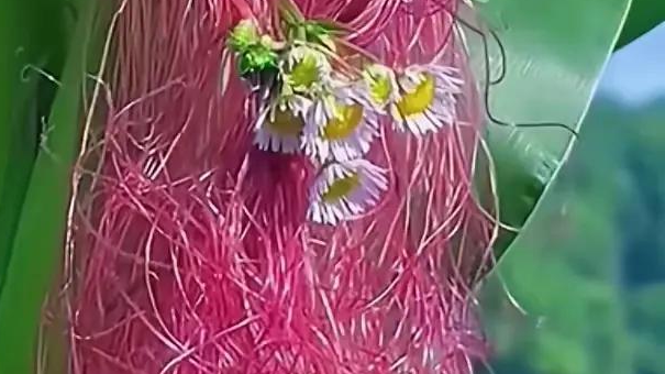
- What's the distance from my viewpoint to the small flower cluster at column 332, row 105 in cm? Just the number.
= 38.8
